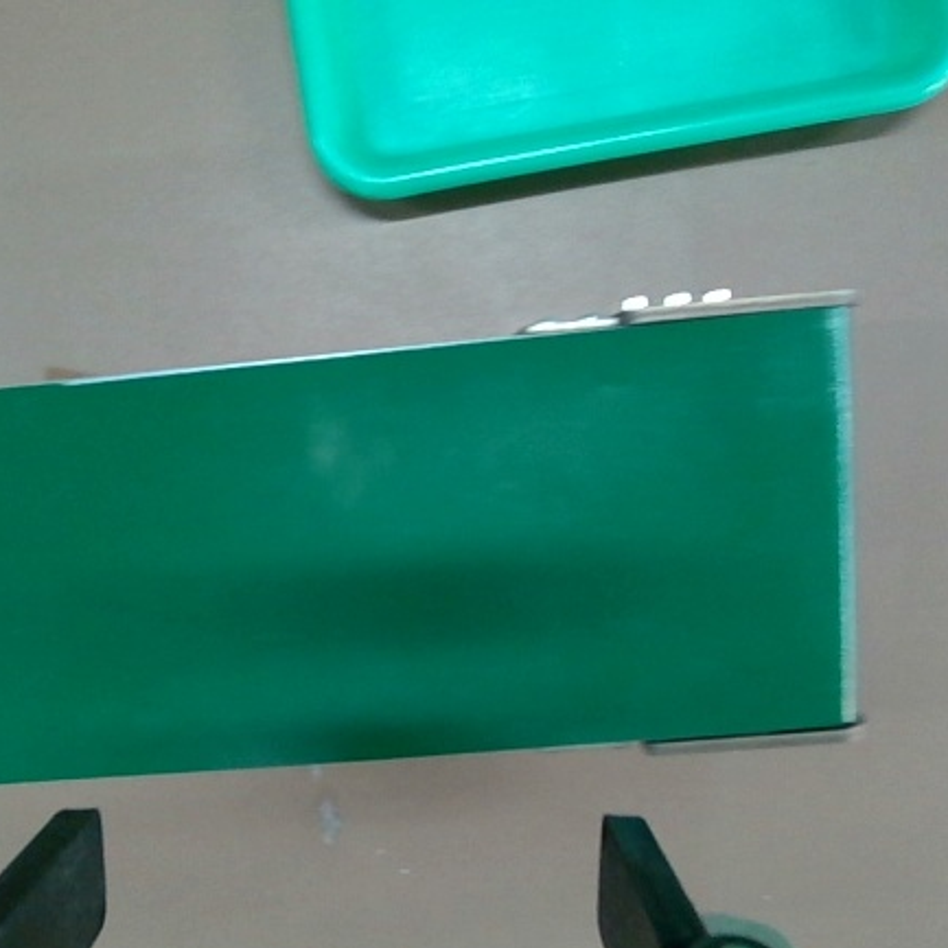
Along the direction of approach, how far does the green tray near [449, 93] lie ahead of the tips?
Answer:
8.2 in
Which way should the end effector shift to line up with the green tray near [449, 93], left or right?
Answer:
Right
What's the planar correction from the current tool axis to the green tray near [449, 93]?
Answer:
Right 1.1 in / up 8.5 in
